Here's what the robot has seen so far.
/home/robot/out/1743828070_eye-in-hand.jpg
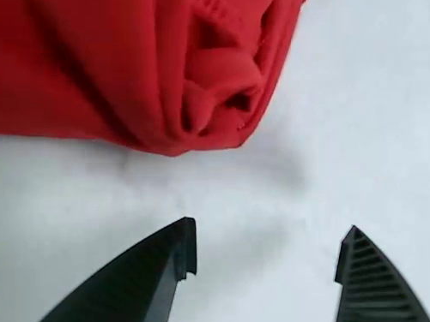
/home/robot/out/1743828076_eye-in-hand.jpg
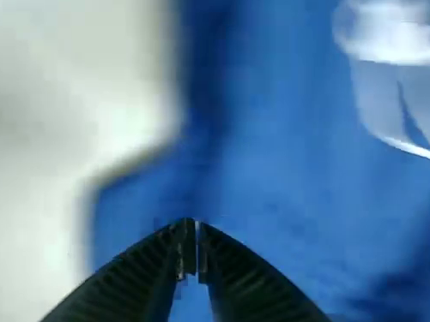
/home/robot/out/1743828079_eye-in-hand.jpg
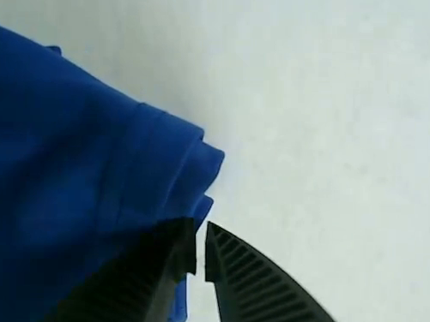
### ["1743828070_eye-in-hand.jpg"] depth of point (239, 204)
Close to 0.141m.

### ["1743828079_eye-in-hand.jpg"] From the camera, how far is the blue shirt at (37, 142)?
Looks like 0.118m.

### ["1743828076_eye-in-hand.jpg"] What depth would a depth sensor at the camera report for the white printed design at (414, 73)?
It's about 0.188m away.

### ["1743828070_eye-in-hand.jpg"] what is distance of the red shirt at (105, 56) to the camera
It's 0.089m away.

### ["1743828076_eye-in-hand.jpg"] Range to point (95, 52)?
0.162m from the camera.

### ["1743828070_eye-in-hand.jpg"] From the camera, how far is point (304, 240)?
It's about 0.145m away.

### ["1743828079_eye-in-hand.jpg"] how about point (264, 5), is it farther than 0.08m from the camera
Yes.

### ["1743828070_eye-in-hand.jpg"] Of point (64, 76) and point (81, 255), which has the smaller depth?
Going with point (64, 76).

